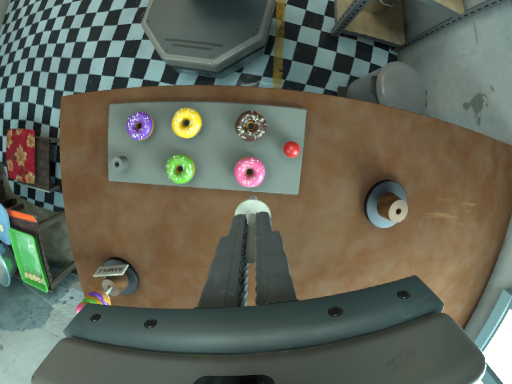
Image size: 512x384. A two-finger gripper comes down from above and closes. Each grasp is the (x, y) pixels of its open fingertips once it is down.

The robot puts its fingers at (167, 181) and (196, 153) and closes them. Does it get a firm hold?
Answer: Yes

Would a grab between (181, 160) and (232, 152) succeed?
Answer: No

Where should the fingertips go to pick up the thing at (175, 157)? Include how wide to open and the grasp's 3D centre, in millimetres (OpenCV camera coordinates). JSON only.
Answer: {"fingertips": [[173, 148], [190, 186]], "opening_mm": 67, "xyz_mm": [-119, -39, 377]}

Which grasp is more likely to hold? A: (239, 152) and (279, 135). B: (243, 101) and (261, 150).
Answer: B

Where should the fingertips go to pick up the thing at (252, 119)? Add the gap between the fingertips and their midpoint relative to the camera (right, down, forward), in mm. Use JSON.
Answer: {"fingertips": [[231, 135], [271, 117]], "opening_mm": 68, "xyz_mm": [-7, -100, 363]}

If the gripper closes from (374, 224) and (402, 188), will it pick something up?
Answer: Yes

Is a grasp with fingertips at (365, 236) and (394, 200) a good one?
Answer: No

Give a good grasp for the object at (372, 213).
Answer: [[385, 228], [406, 189]]

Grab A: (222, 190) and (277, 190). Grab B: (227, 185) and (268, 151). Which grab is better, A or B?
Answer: B

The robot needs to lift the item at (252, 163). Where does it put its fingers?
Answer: [[228, 167], [271, 174]]

